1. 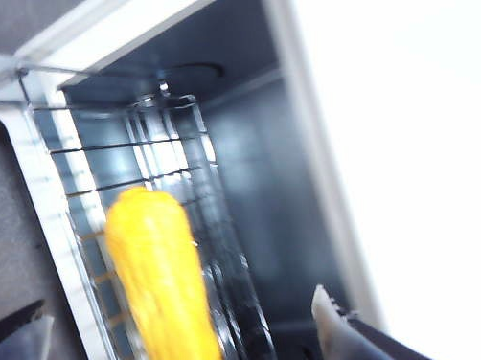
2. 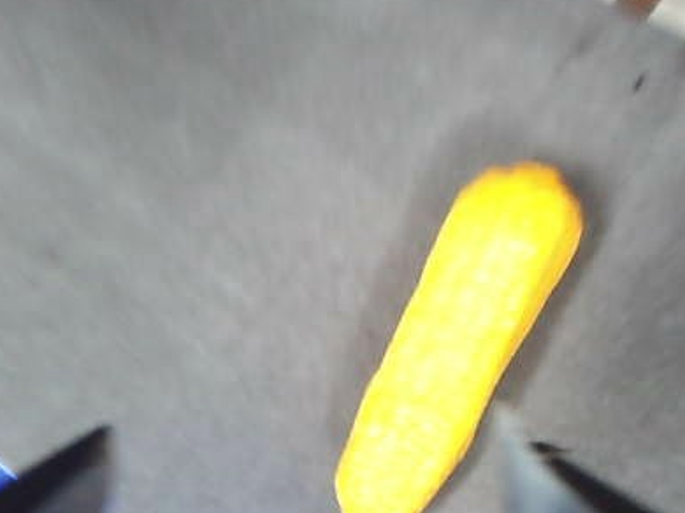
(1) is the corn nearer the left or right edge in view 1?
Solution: left
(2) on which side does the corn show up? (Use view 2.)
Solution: right
